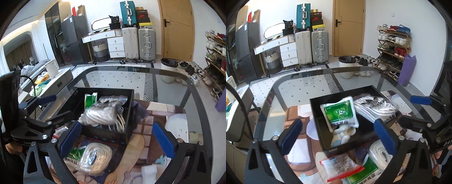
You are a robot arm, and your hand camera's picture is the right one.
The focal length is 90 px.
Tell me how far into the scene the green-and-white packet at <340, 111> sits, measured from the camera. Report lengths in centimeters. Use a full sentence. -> From where the picture was taken, the green-and-white packet at <340, 111> is about 17.1 cm away.
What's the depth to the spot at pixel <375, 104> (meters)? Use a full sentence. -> The spot at pixel <375, 104> is at a depth of 0.152 m.
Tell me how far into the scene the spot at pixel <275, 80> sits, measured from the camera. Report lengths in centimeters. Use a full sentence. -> Seen from the camera, the spot at pixel <275, 80> lies at a depth of 127.9 cm.
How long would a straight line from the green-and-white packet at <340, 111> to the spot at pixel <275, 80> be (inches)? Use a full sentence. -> Taking depth into account, the green-and-white packet at <340, 111> and the spot at pixel <275, 80> are 64.2 in apart.
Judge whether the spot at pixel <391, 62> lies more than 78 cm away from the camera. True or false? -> True.
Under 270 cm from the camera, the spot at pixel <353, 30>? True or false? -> True.
